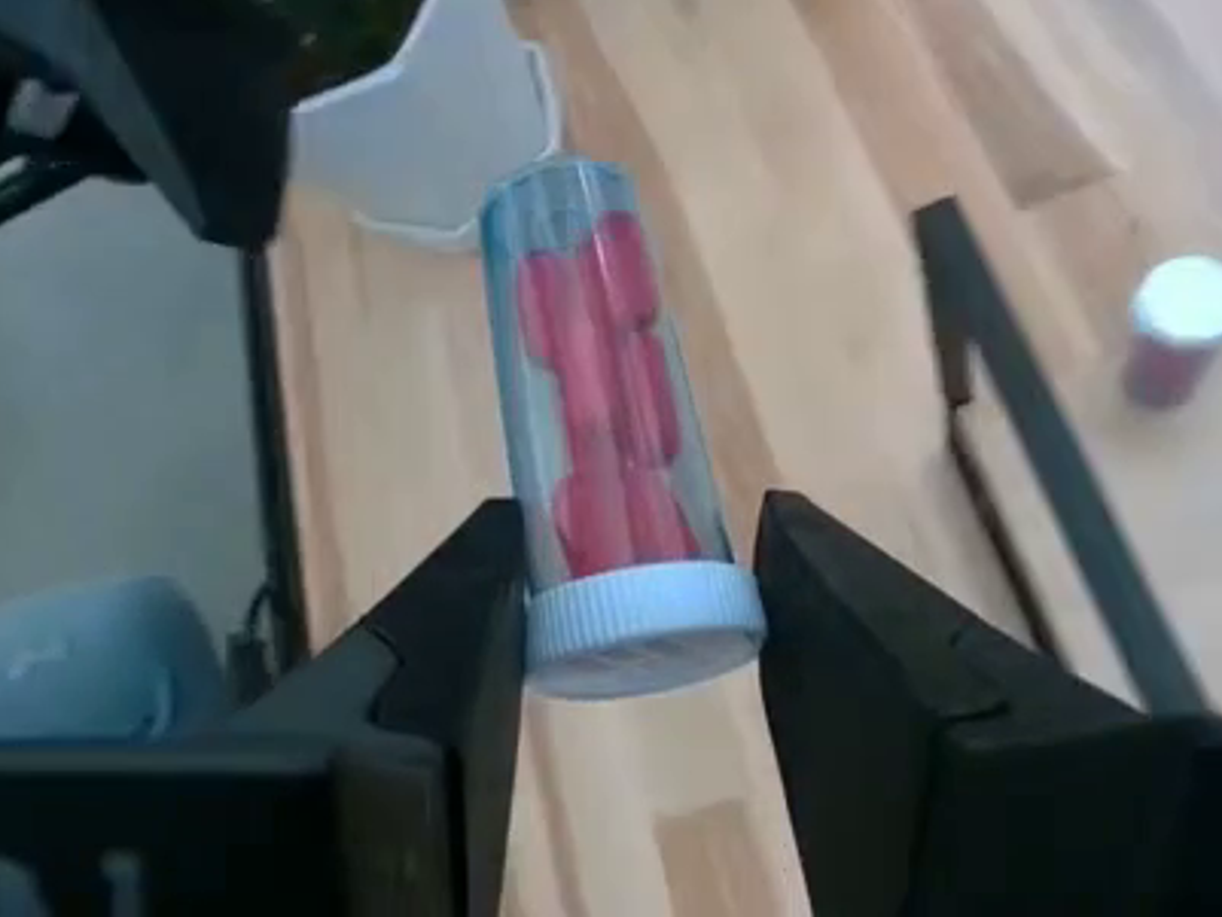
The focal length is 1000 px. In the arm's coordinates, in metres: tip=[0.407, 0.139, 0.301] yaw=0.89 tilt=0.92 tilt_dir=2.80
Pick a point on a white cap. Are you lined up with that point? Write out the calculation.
White cap: pixel (1193, 297)
Where the gripper would land, going straight down: (625, 541)
Gap right in the image: about 0.107 m
Gap up in the image: about 0.116 m
Image right, in the arm's axes = (cos(yaw), sin(yaw)) = (cos(0.89), sin(0.89)) = (0.629, 0.777)
Image up, in the arm's axes = (-sin(yaw), cos(yaw)) = (-0.777, 0.629)
Move = gap right * image right + gap up * image up = 0.107 * (0.629, 0.777) + 0.116 * (-0.777, 0.629) = (-0.023, 0.156) m
Goal = tip + move = (0.407, 0.139) + (-0.023, 0.156) = (0.384, 0.295) m
Length of the move = sqrt((-0.023)^2 + 0.156^2) = 0.158 m
Lined up (within 0.02 m)? 0.158 >= 0.02, so no
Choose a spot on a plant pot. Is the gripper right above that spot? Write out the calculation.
Plant pot: pixel (419, 135)
Where the gripper would land, going straight down: (625, 541)
Gap right in the image: about -0.148 m
Gap up in the image: about 0.260 m
Image right, in the arm's axes = (cos(yaw), sin(yaw)) = (cos(0.89), sin(0.89)) = (0.629, 0.777)
Image up, in the arm's axes = (-sin(yaw), cos(yaw)) = (-0.777, 0.629)
Move = gap right * image right + gap up * image up = -0.148 * (0.629, 0.777) + 0.260 * (-0.777, 0.629) = (-0.295, 0.049) m
Goal = tip + move = (0.407, 0.139) + (-0.295, 0.049) = (0.112, 0.188) m
Length of the move = sqrt((-0.295)^2 + 0.049^2) = 0.299 m
Lined up (within 0.02 m)? 0.299 >= 0.02, so no
